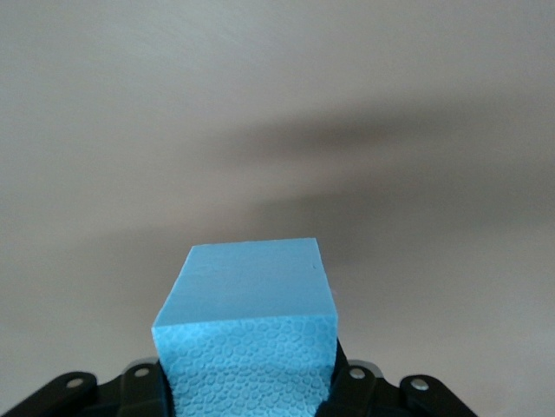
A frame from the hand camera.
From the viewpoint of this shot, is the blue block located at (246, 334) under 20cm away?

Yep

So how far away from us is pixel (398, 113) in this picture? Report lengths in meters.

I'd estimate 0.271m.

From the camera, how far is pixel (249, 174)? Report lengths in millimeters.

The depth is 294mm.

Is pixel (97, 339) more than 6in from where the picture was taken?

Yep

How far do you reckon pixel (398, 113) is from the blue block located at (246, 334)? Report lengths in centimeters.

The distance is about 22.4cm.

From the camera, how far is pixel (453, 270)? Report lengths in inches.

13.1in, roughly.

